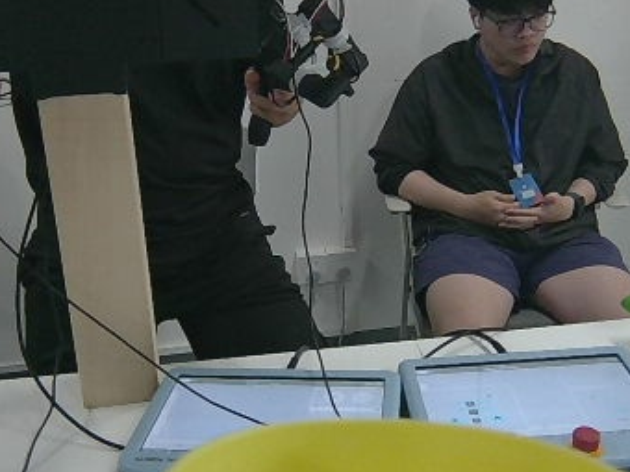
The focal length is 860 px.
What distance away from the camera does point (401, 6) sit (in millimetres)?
2279

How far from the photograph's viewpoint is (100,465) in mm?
980

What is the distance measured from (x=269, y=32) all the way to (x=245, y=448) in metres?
0.895

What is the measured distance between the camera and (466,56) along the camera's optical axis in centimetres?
204.4

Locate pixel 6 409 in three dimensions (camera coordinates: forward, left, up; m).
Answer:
(1.096, 0.390, -0.220)

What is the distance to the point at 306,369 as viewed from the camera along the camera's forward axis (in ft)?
3.715

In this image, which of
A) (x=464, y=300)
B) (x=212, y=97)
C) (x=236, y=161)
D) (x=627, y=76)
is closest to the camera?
(x=212, y=97)

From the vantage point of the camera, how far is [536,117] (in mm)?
2011

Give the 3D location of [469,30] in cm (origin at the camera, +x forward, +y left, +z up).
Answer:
(233.1, -42.0, 55.9)

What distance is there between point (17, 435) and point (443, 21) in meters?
1.670

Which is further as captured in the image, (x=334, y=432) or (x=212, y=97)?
(x=212, y=97)

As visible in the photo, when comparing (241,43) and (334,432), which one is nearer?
(334,432)

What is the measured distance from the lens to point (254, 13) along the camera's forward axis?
95.6 cm

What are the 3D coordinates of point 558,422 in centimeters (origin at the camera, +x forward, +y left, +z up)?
(96.8, -27.3, -21.0)

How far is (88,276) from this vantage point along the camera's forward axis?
1.029 metres

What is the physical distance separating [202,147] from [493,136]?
0.886 meters

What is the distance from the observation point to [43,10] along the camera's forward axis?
91.5 cm

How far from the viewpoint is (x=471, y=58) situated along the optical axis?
2036mm

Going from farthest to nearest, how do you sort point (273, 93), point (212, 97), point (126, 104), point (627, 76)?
point (627, 76), point (212, 97), point (273, 93), point (126, 104)

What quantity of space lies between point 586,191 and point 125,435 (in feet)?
4.442

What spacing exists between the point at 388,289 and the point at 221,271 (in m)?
1.200

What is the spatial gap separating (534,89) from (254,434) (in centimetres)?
196.5

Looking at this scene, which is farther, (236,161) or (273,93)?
(236,161)
